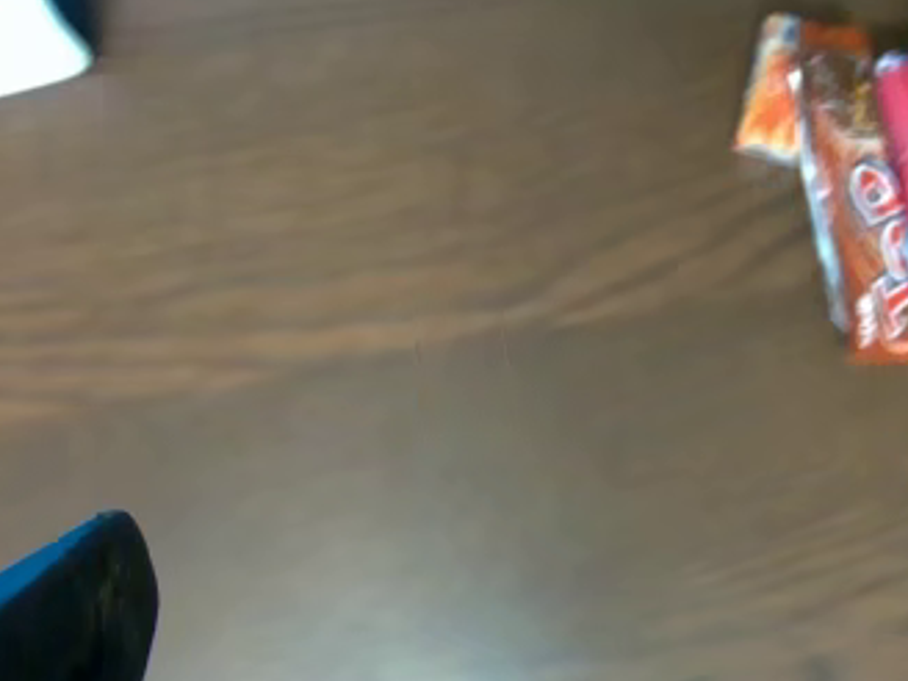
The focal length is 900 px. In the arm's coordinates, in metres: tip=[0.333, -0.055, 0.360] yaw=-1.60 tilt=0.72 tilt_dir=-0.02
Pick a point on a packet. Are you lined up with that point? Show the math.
Packet: pixel (845, 170)
Going straight down, the gripper lands at: (590, 521)
Error right in the picture ≈ 0.129 m
Error up in the picture ≈ 0.171 m
Picture right, in the arm's axes = (cos(yaw), sin(yaw)) = (cos(-1.60), sin(-1.60)) = (-0.029, -1.000)
Picture up, in the arm's axes = (-sin(yaw), cos(yaw)) = (1.000, -0.029)
Move = error right × picture right + error up × picture up = 0.129 × (-0.029, -1.000) + 0.171 × (1.000, -0.029) = (0.167, -0.134) m
Goal = tip + move = (0.333, -0.055) + (0.167, -0.134) = (0.500, -0.189) m
Length of the move = √(0.167² + (-0.134)²) = 0.214 m
Lined up (within 0.02 m)? 0.214 ≥ 0.02, so no
